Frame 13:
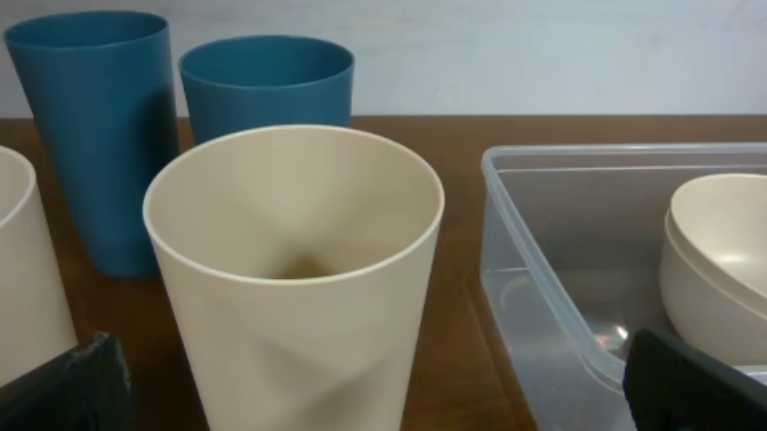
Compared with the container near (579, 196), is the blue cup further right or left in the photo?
Left
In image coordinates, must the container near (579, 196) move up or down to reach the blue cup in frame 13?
Up
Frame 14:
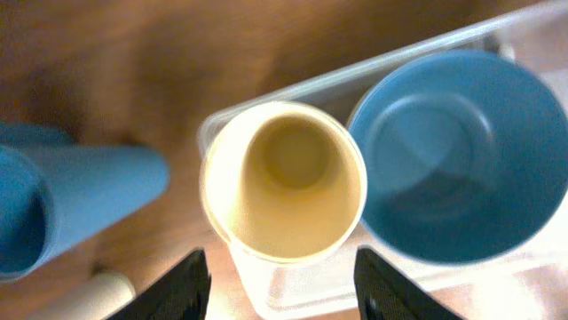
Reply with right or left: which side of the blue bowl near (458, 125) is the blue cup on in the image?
Left
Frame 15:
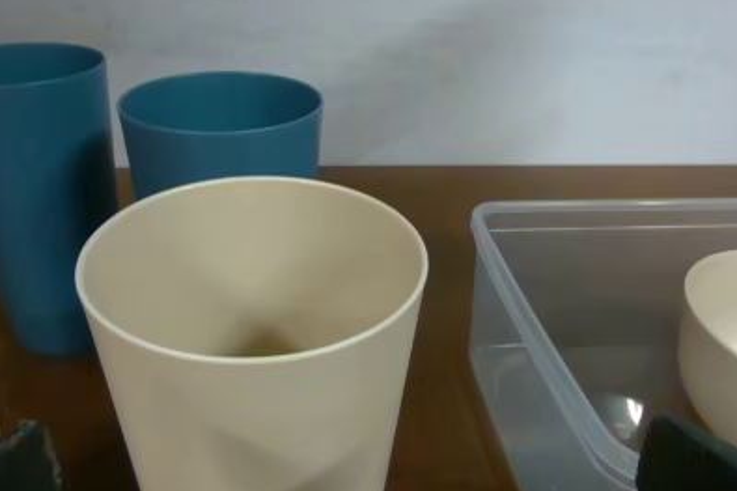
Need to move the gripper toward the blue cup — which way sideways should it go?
Left
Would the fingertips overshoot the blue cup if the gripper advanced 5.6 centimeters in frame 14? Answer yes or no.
No
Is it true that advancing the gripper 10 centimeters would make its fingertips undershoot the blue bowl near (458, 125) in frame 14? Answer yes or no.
Yes
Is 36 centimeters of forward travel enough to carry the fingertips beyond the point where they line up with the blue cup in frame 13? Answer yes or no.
Yes
